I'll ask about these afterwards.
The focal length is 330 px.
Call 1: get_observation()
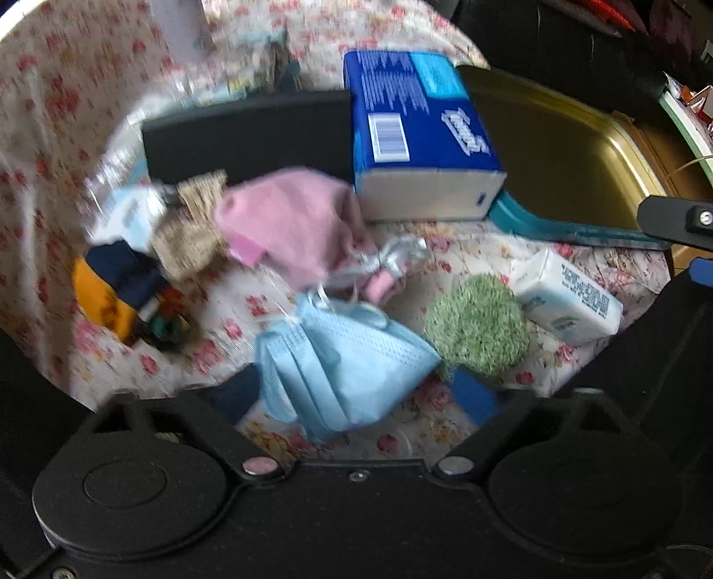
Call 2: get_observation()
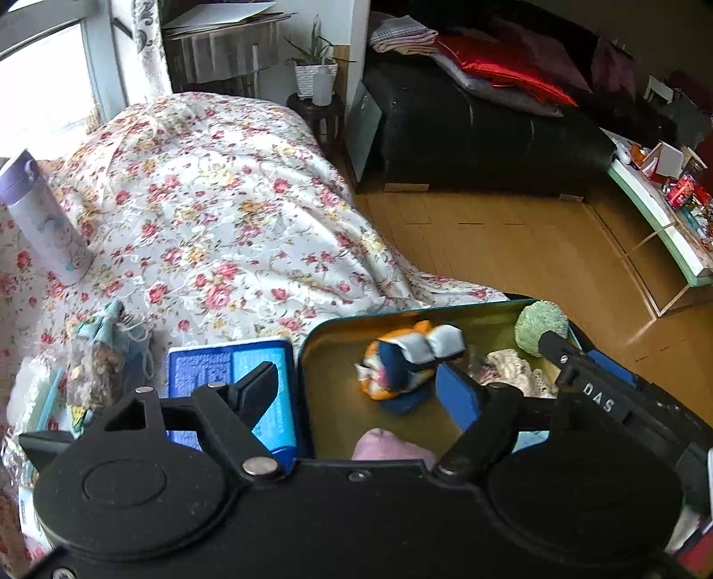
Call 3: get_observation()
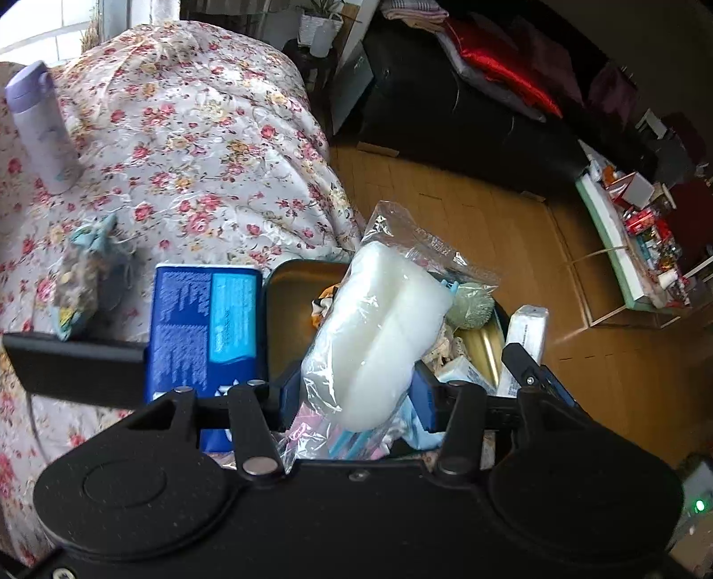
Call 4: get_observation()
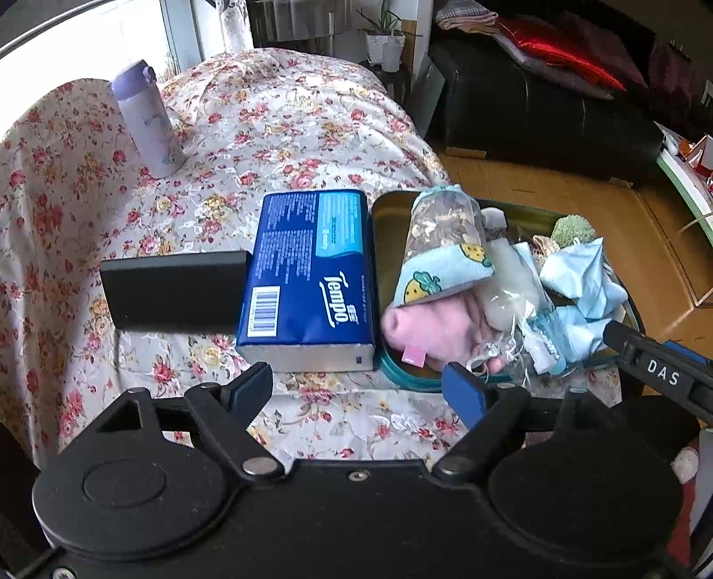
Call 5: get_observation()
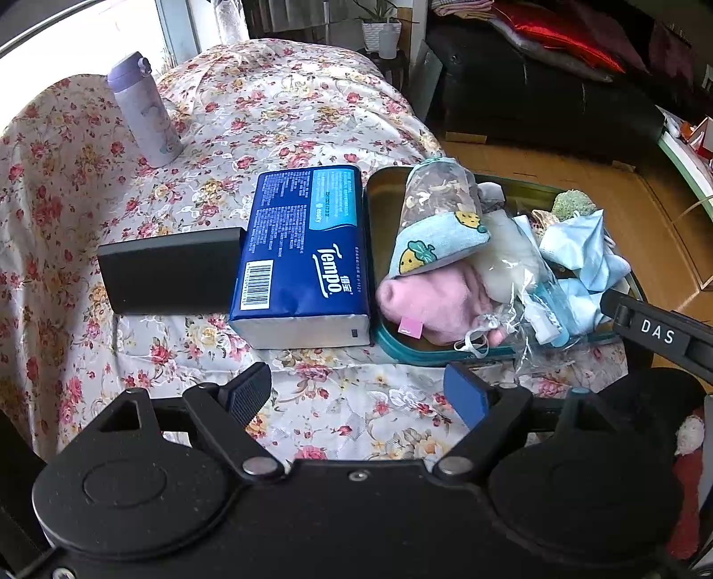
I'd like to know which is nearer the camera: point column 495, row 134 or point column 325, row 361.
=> point column 325, row 361
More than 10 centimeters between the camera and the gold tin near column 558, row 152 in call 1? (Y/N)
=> Y
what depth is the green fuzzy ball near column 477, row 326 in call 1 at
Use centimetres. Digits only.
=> 16.3
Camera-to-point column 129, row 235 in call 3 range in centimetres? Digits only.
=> 30.3
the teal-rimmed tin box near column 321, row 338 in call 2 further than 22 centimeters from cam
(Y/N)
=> Y
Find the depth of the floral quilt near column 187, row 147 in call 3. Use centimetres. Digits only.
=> 37.6
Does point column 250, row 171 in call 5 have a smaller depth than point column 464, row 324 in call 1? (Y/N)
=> N
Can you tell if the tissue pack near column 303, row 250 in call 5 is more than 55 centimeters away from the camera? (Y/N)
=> N
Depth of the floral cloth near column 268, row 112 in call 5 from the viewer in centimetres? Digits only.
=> 45.9
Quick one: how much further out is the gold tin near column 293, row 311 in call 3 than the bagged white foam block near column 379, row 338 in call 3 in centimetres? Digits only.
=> 20.3
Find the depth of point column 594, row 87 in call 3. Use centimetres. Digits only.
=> 175.1
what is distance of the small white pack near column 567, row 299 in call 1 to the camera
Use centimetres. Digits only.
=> 17.0
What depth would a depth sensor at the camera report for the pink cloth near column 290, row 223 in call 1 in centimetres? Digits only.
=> 15.7
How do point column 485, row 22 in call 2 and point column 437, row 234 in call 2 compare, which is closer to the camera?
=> point column 437, row 234 in call 2
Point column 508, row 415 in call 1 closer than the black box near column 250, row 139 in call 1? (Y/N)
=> Y
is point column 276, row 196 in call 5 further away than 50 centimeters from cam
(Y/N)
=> N
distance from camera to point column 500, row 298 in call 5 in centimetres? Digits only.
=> 23.7
